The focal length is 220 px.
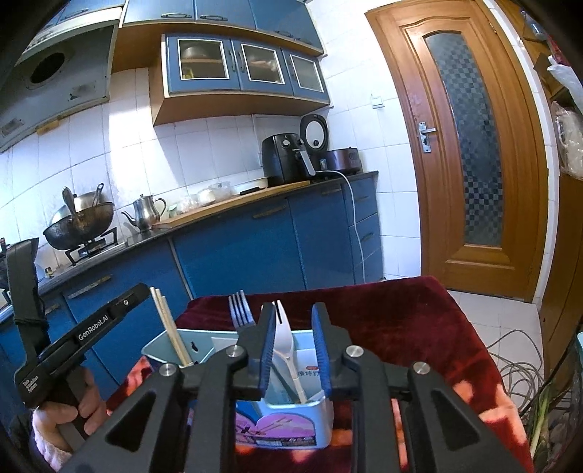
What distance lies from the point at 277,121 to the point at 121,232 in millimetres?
1196

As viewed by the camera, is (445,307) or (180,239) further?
(180,239)

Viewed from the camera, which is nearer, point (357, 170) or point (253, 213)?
point (253, 213)

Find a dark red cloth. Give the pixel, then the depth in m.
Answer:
(394, 312), 0.337 m

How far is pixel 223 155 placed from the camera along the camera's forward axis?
45.48 inches

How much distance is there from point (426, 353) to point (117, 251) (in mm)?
677

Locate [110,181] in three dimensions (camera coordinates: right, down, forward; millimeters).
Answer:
(-857, -336, 757)

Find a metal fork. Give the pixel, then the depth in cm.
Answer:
[241, 315], 20.2 cm

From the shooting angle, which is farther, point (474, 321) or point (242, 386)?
point (474, 321)

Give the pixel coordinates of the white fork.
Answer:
(285, 341)

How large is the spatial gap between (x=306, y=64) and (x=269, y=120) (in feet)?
1.619

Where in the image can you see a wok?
[78,222]

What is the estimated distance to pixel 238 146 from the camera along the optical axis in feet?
3.961

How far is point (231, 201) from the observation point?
2.256ft

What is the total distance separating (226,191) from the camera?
99.3cm

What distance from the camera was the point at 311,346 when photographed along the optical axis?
19.0cm

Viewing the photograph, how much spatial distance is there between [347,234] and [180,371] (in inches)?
45.37

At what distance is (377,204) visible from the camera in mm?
1389

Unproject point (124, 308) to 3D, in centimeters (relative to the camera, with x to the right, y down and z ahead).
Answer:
(-15.3, 5.1, 15.7)

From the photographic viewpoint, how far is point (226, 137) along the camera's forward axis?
1144 millimetres

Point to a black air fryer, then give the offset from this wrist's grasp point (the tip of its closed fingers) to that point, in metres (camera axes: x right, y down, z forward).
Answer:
(282, 164), offset (-0.047, -0.480, 0.938)

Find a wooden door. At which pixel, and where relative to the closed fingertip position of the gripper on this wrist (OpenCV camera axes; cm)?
[470, 145], offset (94.9, -60.9, 67.3)

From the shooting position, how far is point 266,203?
0.786 m
